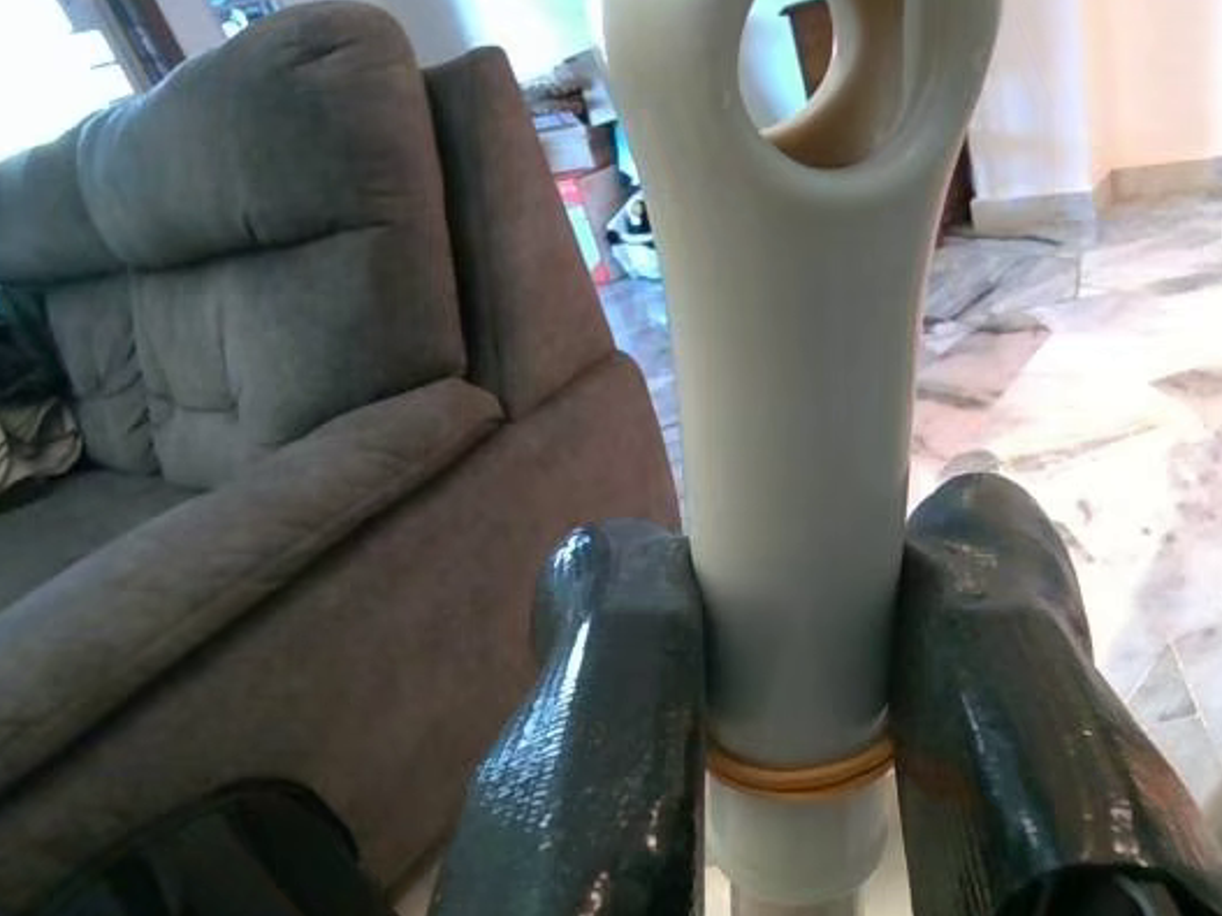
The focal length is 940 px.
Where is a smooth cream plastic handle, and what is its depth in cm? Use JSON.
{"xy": [796, 228], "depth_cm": 6.5}
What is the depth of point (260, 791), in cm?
84.8
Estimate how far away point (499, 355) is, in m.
1.05
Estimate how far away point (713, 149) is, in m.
0.06
